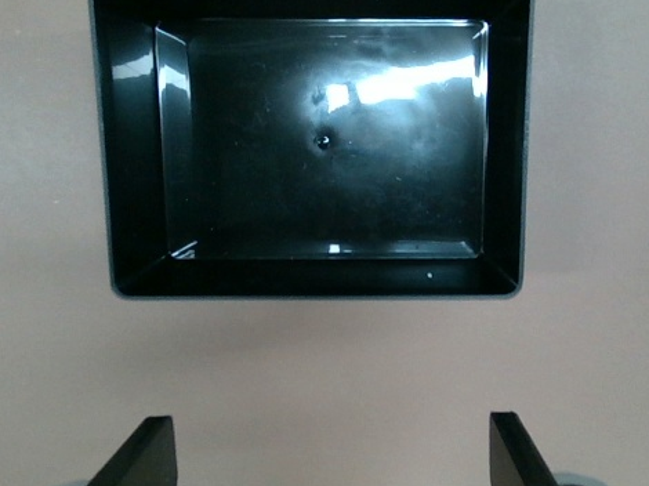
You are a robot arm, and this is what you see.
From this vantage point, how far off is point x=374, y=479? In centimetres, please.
55.1 centimetres
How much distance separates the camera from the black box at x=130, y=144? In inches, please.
17.9 inches
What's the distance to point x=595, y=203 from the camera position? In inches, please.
18.7 inches
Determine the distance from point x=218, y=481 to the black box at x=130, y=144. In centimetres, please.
35.1 centimetres
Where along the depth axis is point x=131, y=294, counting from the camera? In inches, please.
17.2 inches
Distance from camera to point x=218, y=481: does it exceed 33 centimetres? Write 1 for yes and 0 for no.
1
